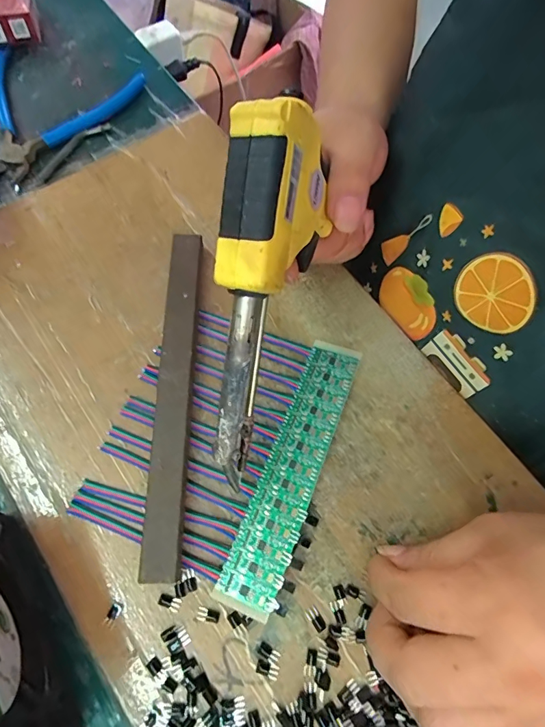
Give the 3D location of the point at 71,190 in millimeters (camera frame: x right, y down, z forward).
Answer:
(-155, -134, 333)

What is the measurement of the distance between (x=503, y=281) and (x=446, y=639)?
175 millimetres

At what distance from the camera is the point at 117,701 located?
219mm

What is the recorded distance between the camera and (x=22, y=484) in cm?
25.1

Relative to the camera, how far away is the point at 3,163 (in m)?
0.332

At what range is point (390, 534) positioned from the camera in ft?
0.830

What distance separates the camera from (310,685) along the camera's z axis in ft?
0.732

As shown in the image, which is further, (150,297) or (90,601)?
(150,297)

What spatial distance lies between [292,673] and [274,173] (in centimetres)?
24.7

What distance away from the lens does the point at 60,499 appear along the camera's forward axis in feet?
0.815

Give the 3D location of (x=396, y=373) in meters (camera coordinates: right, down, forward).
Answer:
(0.083, 0.007, 0.288)

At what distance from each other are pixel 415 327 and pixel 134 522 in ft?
0.700

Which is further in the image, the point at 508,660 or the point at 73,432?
the point at 73,432

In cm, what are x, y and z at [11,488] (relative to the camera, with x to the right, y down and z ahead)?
(-15.1, 7.3, 25.1)

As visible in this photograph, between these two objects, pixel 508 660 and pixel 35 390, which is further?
pixel 35 390

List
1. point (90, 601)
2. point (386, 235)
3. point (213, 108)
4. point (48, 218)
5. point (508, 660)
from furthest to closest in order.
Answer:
1. point (213, 108)
2. point (48, 218)
3. point (386, 235)
4. point (90, 601)
5. point (508, 660)

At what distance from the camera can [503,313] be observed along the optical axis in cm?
23.5

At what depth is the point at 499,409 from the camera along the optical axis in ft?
0.879

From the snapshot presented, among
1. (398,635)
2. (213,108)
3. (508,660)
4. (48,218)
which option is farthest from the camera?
(213,108)

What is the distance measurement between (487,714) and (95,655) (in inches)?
7.35

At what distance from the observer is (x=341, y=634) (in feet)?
0.758

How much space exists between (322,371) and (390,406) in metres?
0.050

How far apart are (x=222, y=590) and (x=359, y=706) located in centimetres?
8.9
